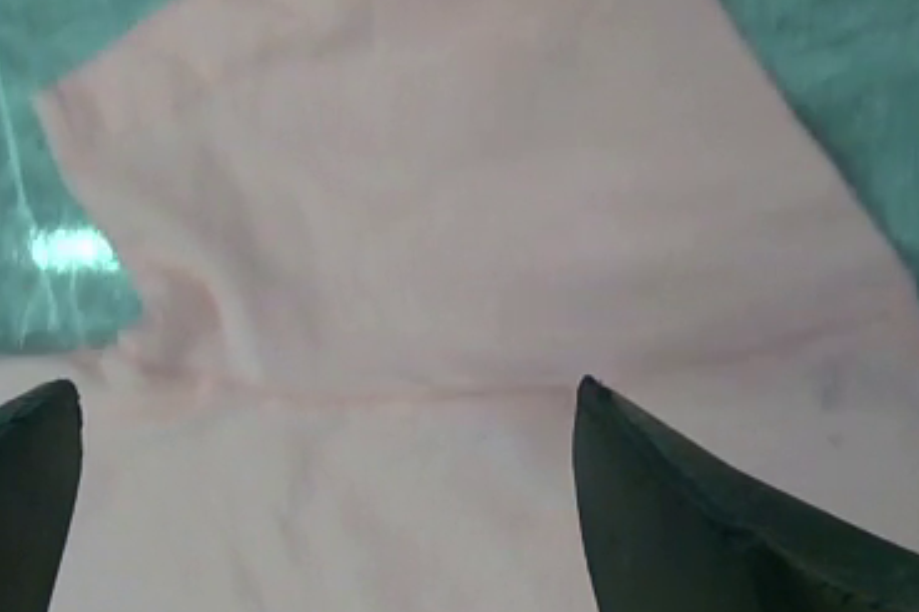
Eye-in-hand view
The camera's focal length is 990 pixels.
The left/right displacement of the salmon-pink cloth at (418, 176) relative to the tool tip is 22 millimetres right.
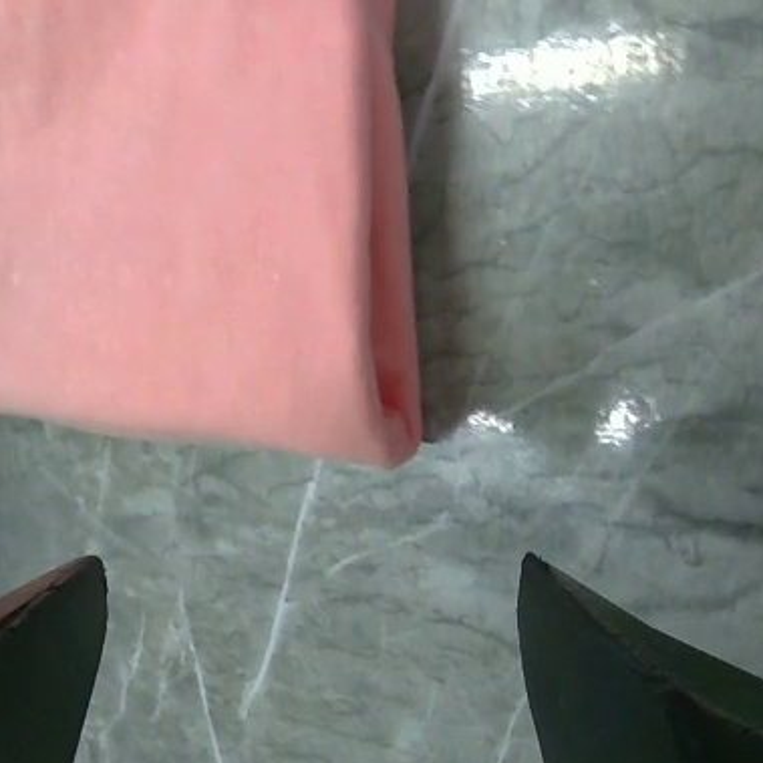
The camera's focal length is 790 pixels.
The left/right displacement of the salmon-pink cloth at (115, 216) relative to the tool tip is 49 millimetres left.
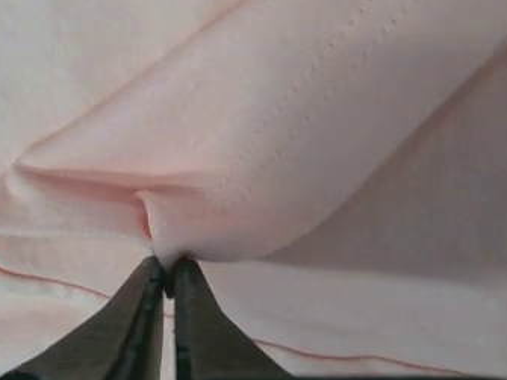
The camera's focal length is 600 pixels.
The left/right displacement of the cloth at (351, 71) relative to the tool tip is 41 millimetres right.
